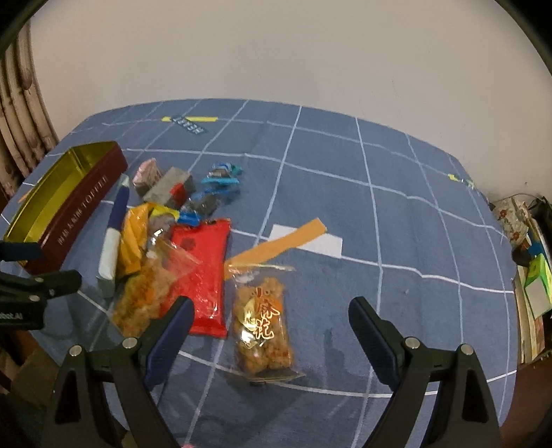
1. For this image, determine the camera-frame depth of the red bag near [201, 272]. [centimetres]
17.1 cm
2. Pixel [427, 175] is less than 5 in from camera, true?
no
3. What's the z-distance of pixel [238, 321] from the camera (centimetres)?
14.6 cm
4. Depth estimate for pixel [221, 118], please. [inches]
15.2 in
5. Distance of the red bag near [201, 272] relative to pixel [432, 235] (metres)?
0.275 m
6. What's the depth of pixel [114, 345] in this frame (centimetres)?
12.9 cm
